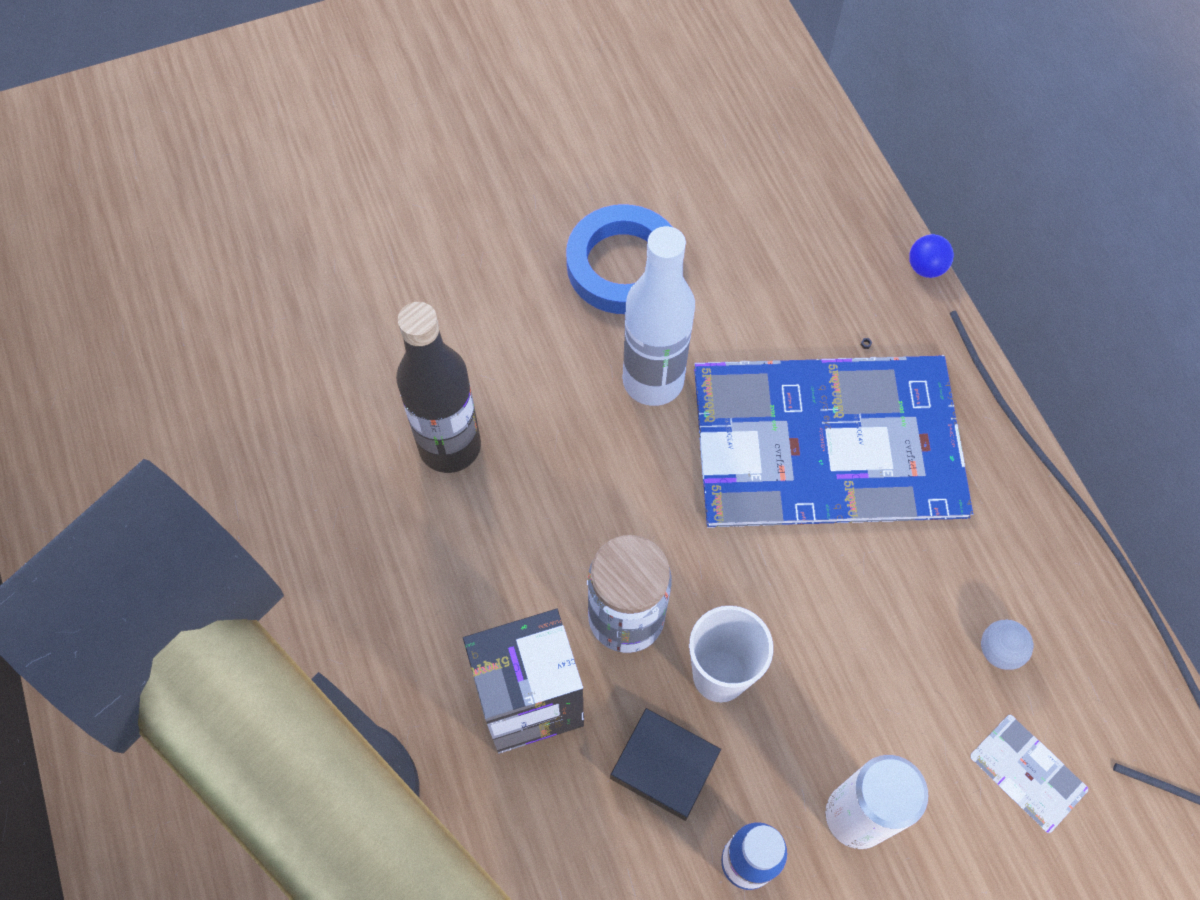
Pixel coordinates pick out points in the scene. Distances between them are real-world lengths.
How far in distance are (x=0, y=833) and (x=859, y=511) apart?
29.59 inches

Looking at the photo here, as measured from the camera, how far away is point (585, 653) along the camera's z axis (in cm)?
105.6

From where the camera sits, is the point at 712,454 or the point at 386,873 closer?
the point at 386,873

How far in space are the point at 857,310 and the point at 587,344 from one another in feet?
0.897

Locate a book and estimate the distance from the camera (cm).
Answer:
[829,442], 113.1 cm

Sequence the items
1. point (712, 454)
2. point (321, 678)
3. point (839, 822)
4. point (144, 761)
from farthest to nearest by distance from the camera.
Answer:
point (712, 454) > point (144, 761) > point (839, 822) > point (321, 678)

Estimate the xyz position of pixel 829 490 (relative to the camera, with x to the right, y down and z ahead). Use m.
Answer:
(0.212, 0.037, 1.111)

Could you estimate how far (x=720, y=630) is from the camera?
3.316ft

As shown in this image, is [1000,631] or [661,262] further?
[1000,631]

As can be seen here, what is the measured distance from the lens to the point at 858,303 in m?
1.207

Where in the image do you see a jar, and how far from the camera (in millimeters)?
(628, 593), 948 millimeters

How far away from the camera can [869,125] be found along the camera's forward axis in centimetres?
179.1

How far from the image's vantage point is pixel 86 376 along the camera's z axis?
1168mm

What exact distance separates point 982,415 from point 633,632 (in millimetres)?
419

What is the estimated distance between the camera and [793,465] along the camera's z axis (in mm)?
1121

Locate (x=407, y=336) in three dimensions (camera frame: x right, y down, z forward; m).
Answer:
(-0.149, -0.088, 0.929)

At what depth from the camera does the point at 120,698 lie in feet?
1.540

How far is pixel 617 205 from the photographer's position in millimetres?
1226

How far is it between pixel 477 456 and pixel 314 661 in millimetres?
239
